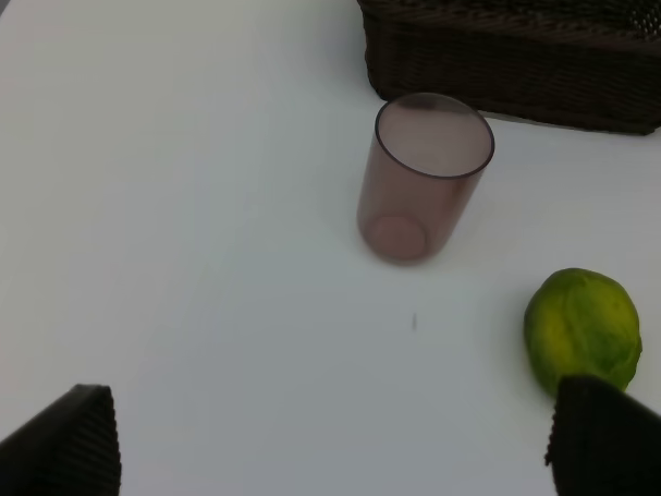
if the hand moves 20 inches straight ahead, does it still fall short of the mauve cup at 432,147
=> no
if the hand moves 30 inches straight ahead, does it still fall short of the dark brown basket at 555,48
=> no
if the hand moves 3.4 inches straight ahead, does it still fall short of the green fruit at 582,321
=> yes
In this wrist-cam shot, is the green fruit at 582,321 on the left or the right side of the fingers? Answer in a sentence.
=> To center on the green fruit at 582,321, the arm must translate right.
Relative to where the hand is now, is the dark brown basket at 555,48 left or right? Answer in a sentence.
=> With respect to the fingers, the dark brown basket at 555,48 is located on the right.
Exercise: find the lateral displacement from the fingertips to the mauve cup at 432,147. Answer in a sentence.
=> Taken left-right from the claw, the mauve cup at 432,147 is located 68 millimetres to the right.
